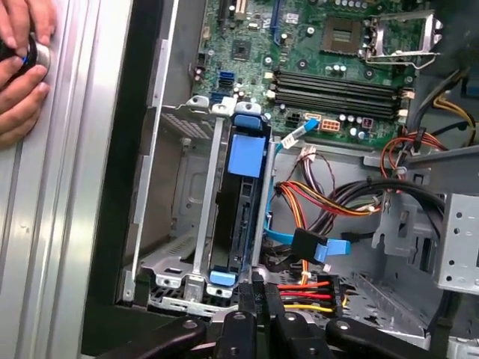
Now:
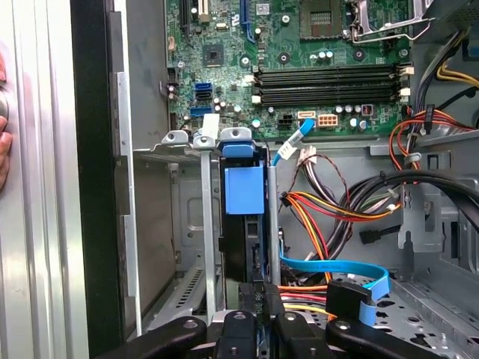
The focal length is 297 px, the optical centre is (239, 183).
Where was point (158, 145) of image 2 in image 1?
[182, 105]
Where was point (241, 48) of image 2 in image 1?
[266, 48]
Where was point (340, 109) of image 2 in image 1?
[344, 118]
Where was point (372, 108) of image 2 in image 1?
[372, 122]
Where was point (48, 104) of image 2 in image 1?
[86, 65]
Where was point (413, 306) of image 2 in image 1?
[374, 298]
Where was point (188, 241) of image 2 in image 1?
[185, 211]
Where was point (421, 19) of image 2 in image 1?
[428, 52]
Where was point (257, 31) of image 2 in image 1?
[284, 36]
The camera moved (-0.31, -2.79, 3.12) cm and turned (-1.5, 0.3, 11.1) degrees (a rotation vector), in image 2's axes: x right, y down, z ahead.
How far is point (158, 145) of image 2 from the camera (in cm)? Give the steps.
Same point in image 1: (182, 105)
Lens distortion: small
Corrected for the turn = (182, 105) rotated by (1.5, -0.3, -11.1) degrees = (165, 109)
Parallax in y = 109 - 145 = -36 px
Pixels from centre = 109 - 183 = -74 px
Depth = (focal length * move down - pixels from centre * move ahead) / parallax = (297 * (-2.79) - (-74) * 3.12) / (-36) = (-828.63 - (-230.88)) / (-36) = -597.75 / (-36) = 16.6 cm
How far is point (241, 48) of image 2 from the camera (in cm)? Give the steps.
Same point in image 1: (266, 48)
Lens distortion: small
Corrected for the turn = (266, 48) rotated by (1.5, -0.3, -11.1) degrees = (237, 36)
Parallax in y = 36 - 48 = -12 px
Pixels from centre = 36 - 183 = -147 px
Depth = (focal length * move down - pixels from centre * move ahead) / parallax = (297 * (-2.79) - (-147) * 3.12) / (-12) = (-828.63 - (-458.64)) / (-12) = -369.99 / (-12) = 30.8 cm
